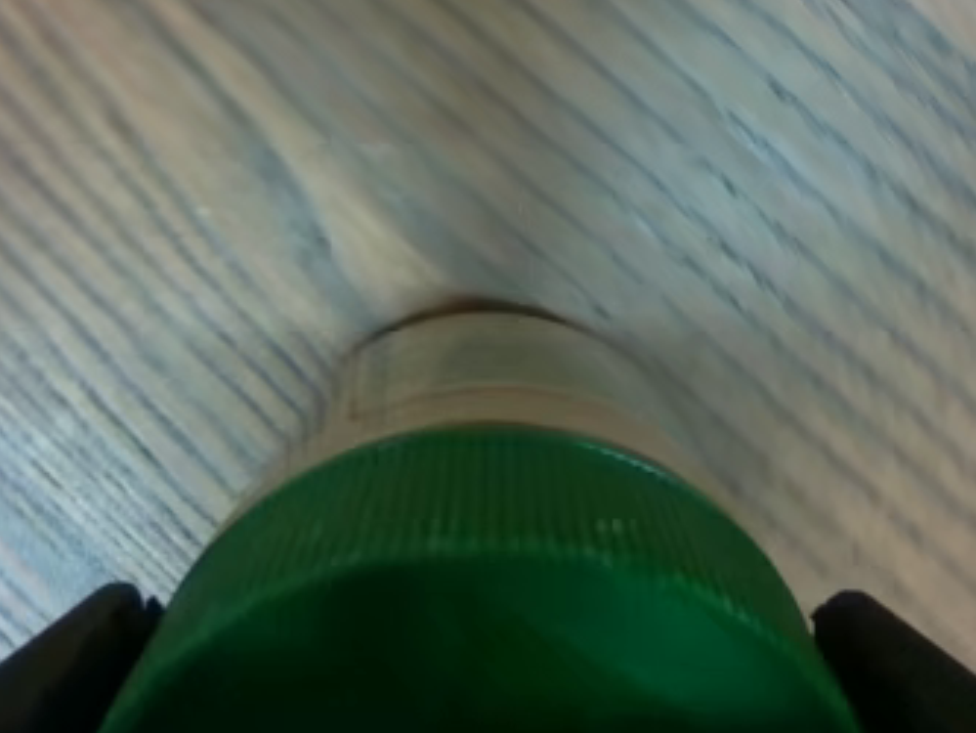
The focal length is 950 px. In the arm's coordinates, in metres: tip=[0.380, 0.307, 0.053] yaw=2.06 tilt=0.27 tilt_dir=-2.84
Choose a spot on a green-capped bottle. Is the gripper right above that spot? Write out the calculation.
Green-capped bottle: at (493, 576)
Spot straight below the gripper: (508, 641)
Error right in the image ≈ -0.002 m
Error up in the image ≈ 0.019 m
Image right, in the arm's axes = (cos(yaw), sin(yaw)) = (cos(2.06), sin(2.06)) = (-0.470, 0.883)
Image up, in the arm's axes = (-sin(yaw), cos(yaw)) = (-0.883, -0.470)
Move = error right × image right + error up × image up = -0.002 × (-0.470, 0.883) + 0.019 × (-0.883, -0.470) = (-0.016, -0.011) m
Goal = tip + move = (0.380, 0.307) + (-0.016, -0.011) = (0.364, 0.296) m
Length of the move = √((-0.016)² + (-0.011)²) = 0.019 m
Lined up (within 0.02 m)? 0.019 < 0.02, so yes
